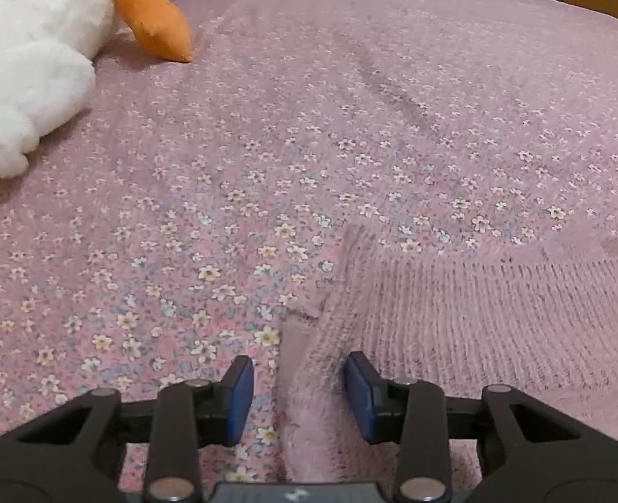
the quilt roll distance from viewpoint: not in frame
